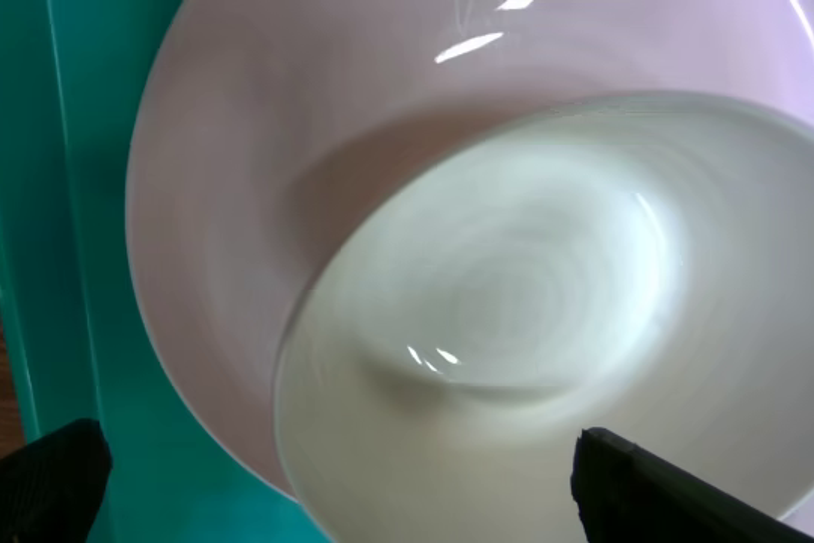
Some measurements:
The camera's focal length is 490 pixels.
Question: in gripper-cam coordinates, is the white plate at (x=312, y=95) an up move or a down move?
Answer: up

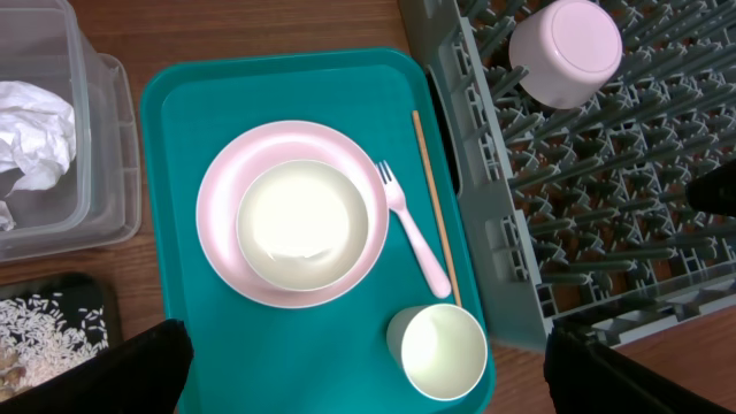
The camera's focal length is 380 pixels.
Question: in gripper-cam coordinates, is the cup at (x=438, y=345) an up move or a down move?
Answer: down

